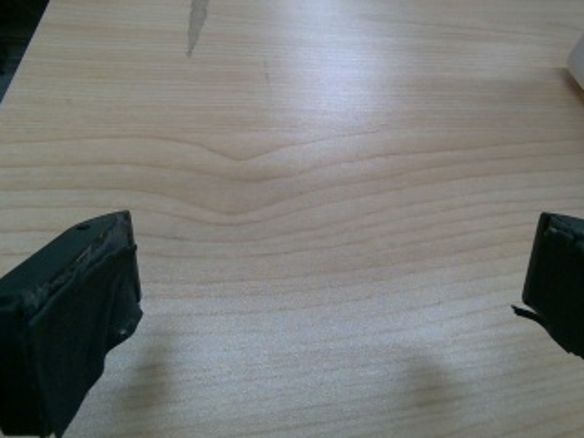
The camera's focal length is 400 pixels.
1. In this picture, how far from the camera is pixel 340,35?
Somewhere near 26.1 cm.
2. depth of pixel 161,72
21.6 cm from the camera.
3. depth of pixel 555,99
Around 25.3 cm.
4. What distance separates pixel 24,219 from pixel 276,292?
The distance is about 10.2 cm.
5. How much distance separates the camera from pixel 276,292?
I'd estimate 14.7 cm.
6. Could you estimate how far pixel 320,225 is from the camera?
Roughly 16.8 cm.
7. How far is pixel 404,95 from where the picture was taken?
Approximately 23.2 cm.
